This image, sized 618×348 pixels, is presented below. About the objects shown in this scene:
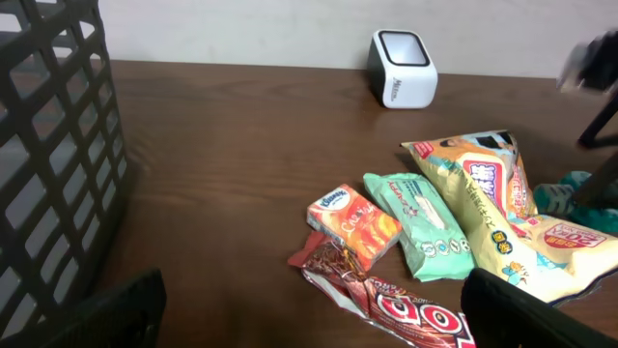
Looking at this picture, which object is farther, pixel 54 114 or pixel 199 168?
pixel 199 168

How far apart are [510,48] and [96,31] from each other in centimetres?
71.0

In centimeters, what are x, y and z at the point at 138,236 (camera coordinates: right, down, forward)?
(-15.6, 5.5, 28.2)

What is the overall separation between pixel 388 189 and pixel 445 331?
0.430 ft

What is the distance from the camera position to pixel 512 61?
0.649 m

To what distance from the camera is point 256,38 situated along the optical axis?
1.834 feet

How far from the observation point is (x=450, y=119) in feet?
1.643

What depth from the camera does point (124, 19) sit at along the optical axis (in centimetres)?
51.5

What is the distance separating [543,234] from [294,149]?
0.274m

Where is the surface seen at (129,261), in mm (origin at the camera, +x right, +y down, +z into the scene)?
(-153, 73, 262)

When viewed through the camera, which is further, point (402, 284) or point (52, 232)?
point (402, 284)

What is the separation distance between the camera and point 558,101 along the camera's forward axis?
0.601m

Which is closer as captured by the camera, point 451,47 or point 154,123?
point 154,123

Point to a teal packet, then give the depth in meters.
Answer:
(558, 189), 0.336 meters

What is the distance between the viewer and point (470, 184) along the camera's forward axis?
298 mm

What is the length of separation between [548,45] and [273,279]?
731mm

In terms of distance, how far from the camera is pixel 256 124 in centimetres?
43.8

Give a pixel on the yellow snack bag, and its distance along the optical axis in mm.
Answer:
[483,202], 280 mm

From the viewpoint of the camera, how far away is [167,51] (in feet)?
1.821
